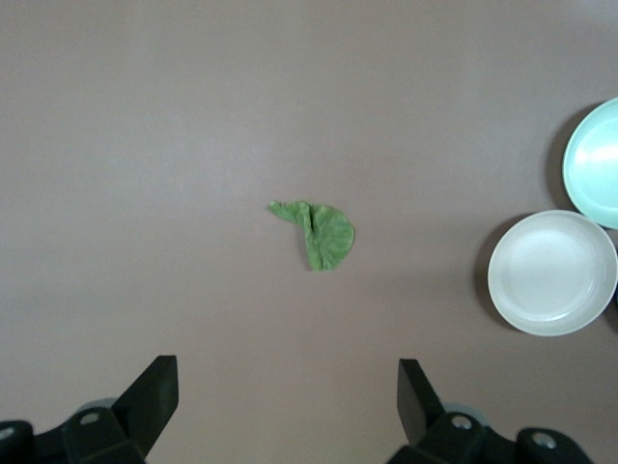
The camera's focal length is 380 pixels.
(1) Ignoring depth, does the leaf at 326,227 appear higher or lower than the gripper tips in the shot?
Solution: In the shot, the leaf at 326,227 appears higher than the gripper tips.
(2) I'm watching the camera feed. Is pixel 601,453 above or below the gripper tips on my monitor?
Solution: In the camera image, pixel 601,453 is below the gripper tips.
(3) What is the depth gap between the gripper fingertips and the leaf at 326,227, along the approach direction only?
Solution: 445 millimeters more.
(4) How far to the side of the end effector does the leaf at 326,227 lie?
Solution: Roughly 33 millimeters to the right for the leaf at 326,227.
